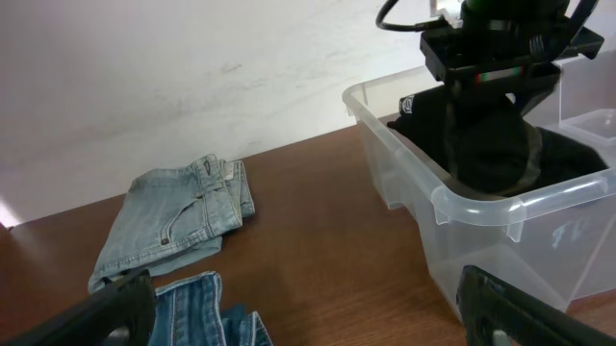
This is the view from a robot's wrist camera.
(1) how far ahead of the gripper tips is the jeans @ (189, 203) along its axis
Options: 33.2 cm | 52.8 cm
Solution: 33.2 cm
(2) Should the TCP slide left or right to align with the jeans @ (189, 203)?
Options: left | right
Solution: left
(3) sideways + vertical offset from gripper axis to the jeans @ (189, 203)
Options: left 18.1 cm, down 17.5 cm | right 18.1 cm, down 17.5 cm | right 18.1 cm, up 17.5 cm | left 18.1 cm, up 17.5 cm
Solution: left 18.1 cm, down 17.5 cm
